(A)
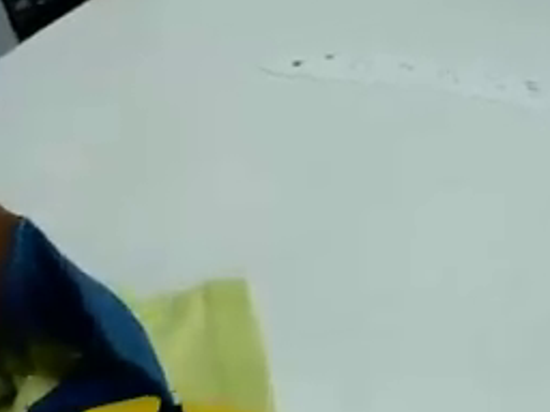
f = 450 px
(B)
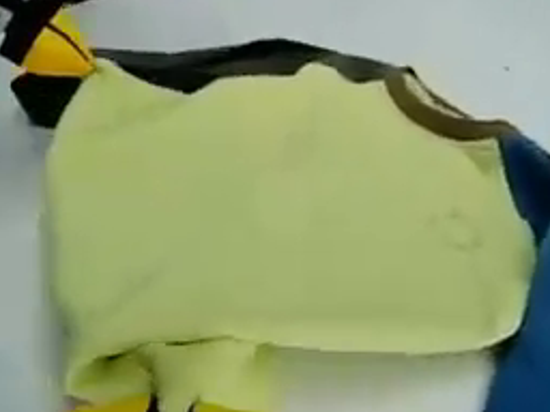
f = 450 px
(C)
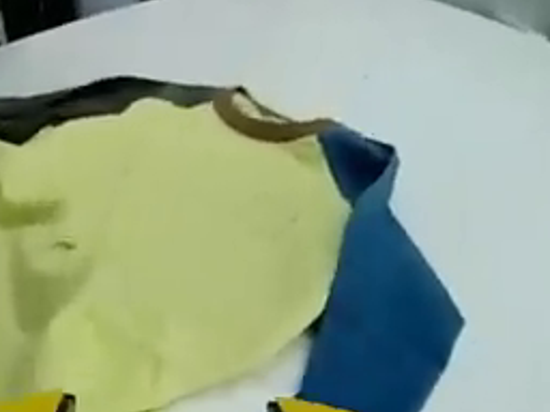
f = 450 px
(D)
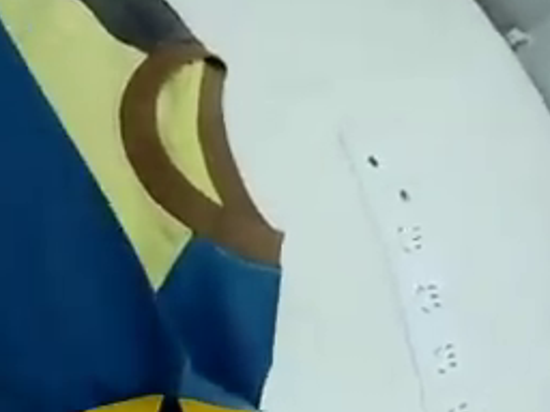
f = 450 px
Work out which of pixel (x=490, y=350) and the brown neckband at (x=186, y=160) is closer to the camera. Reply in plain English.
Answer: Between pixel (x=490, y=350) and the brown neckband at (x=186, y=160), the one that comes first in depth is the brown neckband at (x=186, y=160).
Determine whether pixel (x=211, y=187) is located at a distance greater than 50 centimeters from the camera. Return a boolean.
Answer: False
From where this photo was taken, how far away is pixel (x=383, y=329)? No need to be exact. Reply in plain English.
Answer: Pixel (x=383, y=329) lies at roughly 26 centimeters from the camera.
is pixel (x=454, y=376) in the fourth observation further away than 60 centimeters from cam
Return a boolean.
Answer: False
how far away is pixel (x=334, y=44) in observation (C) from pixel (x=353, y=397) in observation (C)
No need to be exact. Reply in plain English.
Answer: The Euclidean distance from pixel (x=353, y=397) in observation (C) to pixel (x=334, y=44) in observation (C) measures 53 centimeters.
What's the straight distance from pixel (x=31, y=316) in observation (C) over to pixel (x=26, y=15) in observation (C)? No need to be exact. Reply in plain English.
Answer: Measured in 3D, the distance from pixel (x=31, y=316) in observation (C) to pixel (x=26, y=15) in observation (C) is 267 centimeters.
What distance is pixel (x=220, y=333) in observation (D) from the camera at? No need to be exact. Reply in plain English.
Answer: The distance from the camera to pixel (x=220, y=333) in observation (D) is 19 centimeters.
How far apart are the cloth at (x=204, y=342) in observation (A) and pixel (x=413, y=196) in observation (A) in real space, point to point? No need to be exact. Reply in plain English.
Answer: The vector from the cloth at (x=204, y=342) in observation (A) to pixel (x=413, y=196) in observation (A) has a length of 16 centimeters.
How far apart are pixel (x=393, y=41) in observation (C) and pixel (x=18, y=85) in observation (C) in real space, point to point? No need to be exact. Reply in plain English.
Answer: The real-world distance between pixel (x=393, y=41) in observation (C) and pixel (x=18, y=85) in observation (C) is approximately 55 centimeters.
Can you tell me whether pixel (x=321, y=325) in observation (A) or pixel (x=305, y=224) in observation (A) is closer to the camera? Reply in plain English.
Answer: Of pixel (x=321, y=325) in observation (A) and pixel (x=305, y=224) in observation (A), the camera is closer to pixel (x=321, y=325) in observation (A).
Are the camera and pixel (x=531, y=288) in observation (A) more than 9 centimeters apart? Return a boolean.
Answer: True
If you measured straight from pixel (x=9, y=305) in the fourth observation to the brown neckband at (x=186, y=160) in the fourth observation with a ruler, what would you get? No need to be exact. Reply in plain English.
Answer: Pixel (x=9, y=305) in the fourth observation and the brown neckband at (x=186, y=160) in the fourth observation sit about 13 centimeters from each other.
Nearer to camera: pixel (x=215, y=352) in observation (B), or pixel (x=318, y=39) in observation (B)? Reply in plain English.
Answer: Of pixel (x=215, y=352) in observation (B) and pixel (x=318, y=39) in observation (B), the camera is closer to pixel (x=215, y=352) in observation (B).
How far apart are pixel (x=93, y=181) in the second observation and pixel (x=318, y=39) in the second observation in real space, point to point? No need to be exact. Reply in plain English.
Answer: From pixel (x=93, y=181) in the second observation to pixel (x=318, y=39) in the second observation it is 31 centimeters.
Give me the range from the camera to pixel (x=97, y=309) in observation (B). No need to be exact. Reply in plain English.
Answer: Pixel (x=97, y=309) in observation (B) appears at a camera distance of 19 centimeters.
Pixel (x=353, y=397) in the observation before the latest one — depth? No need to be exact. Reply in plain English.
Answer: The range from the camera to pixel (x=353, y=397) in the observation before the latest one is 21 centimeters.
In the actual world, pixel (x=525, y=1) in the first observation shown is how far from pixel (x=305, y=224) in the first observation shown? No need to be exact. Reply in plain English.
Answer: Measured in 3D, the distance from pixel (x=525, y=1) in the first observation shown to pixel (x=305, y=224) in the first observation shown is 54 centimeters.
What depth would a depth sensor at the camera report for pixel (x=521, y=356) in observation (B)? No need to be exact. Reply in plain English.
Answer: The camera is separated from pixel (x=521, y=356) in observation (B) by 20 centimeters.
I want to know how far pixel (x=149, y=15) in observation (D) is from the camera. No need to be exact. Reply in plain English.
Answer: The depth at pixel (x=149, y=15) in observation (D) is 27 centimeters.
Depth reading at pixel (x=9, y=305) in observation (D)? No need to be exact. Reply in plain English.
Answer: Relative to the camera, pixel (x=9, y=305) in observation (D) sits at a depth of 11 centimeters.
